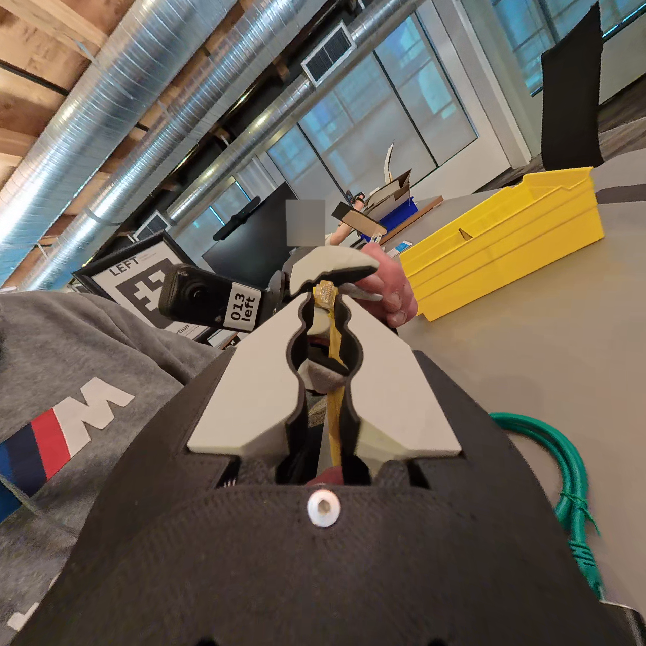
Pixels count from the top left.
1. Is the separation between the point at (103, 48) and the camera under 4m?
yes
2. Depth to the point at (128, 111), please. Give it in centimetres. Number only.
241.5
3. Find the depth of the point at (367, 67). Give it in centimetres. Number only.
424.9
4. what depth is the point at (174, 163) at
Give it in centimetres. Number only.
331.5
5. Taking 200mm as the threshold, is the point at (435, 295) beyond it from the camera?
yes
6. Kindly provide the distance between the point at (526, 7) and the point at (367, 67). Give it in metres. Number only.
2.165
